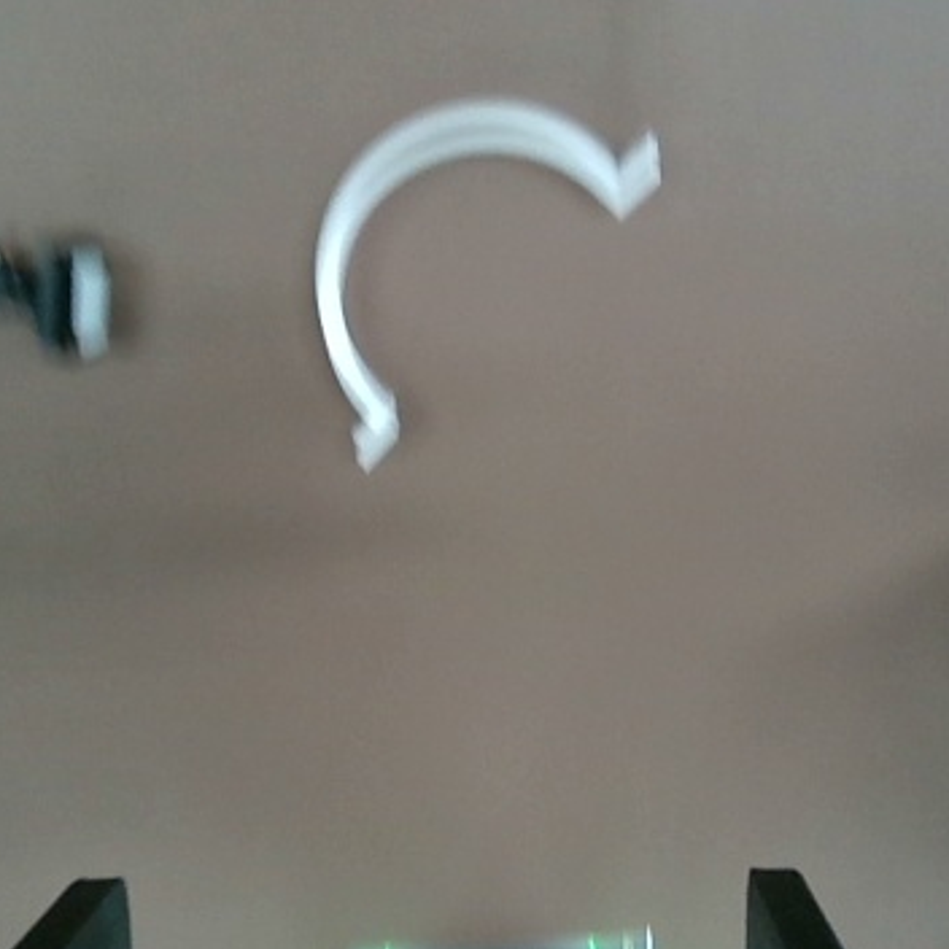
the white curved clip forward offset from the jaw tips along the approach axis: 0.327 m
